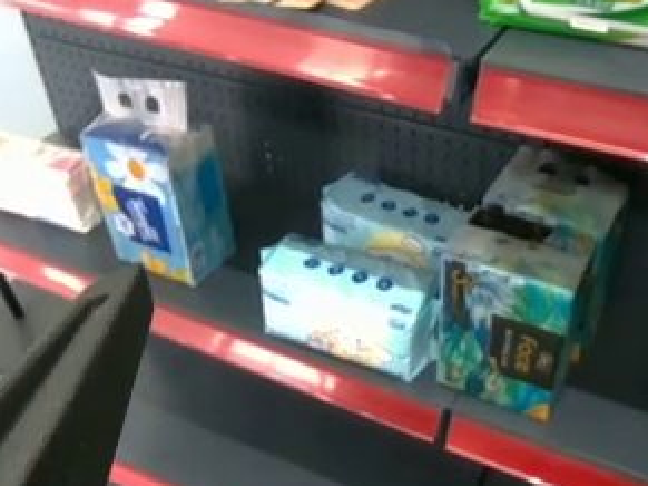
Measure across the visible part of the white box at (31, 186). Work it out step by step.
Physical size ≈ 10.9 cm
Endpoints: (24, 214), (43, 141)
Apparent size = sqrt((43 - 24)^2 + (214 - 141)^2) = 75 px
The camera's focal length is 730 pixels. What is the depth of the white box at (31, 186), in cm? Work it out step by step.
Depth = focal length * physical size / apparent size = 730 * 10.9 / 75 = 106.1 cm
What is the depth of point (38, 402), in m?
0.09
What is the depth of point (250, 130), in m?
1.02
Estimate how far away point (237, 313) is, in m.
0.90
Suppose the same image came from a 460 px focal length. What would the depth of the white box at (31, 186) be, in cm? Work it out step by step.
Depth = focal length * physical size / apparent size = 460 * 10.9 / 75 = 66.9 cm
